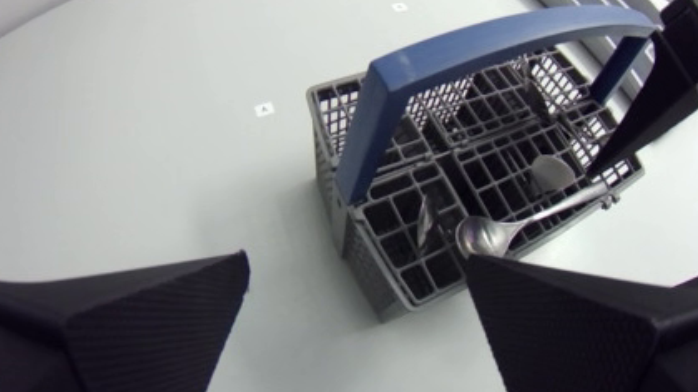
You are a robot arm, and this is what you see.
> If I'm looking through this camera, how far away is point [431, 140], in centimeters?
22.3
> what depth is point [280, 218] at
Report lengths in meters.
0.319
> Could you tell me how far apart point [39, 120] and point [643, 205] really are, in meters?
0.743
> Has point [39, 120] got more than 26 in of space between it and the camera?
no
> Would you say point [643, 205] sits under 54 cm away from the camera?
yes
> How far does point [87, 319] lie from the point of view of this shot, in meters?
0.048
